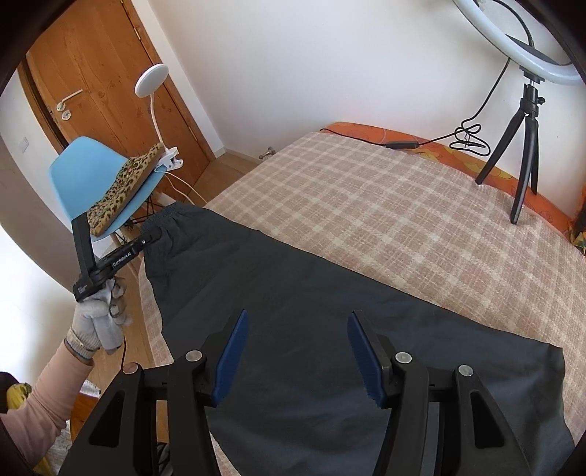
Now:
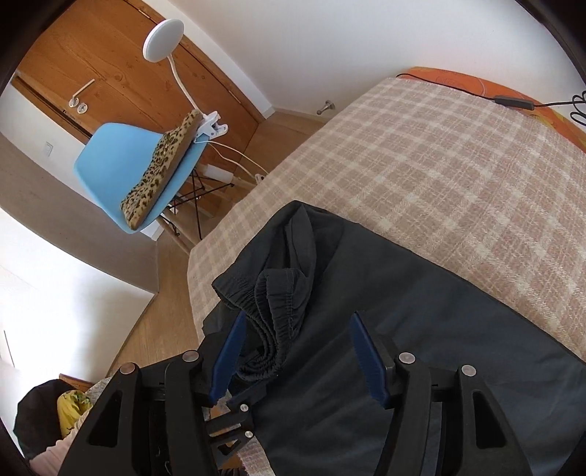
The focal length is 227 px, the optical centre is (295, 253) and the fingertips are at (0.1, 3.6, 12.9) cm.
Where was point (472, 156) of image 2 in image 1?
[347, 186]
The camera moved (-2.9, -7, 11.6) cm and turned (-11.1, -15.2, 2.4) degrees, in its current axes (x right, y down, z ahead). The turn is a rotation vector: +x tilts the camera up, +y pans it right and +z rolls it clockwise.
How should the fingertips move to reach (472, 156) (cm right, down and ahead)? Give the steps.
Same point in image 1: (347, 186)
Lens distortion: too large to triangulate
Depth: about 17.1 cm
Right of the camera: about 19.2 cm
Down from the camera: about -10.6 cm
From the fingertips = (right, down, depth) - fingertips = (19.2, -10.6, 17.1) - (0.1, 3.6, 12.9) = (19.1, -14.2, 4.2) cm
If I closed now, would that point be between the fingertips? no
